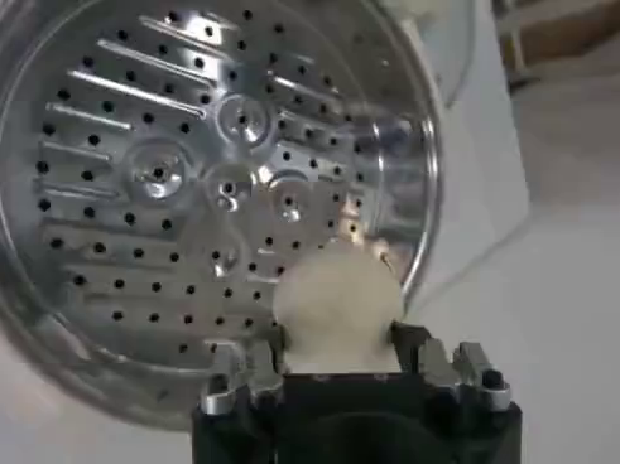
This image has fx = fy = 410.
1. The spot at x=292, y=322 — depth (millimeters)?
194 millimeters, roughly.
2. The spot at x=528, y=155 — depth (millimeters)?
1023 millimeters, roughly.
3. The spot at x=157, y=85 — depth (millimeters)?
280 millimeters, roughly.
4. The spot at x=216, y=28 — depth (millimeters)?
294 millimeters, roughly.
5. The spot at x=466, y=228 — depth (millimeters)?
653 millimeters, roughly.
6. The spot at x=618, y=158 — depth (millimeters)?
840 millimeters, roughly.
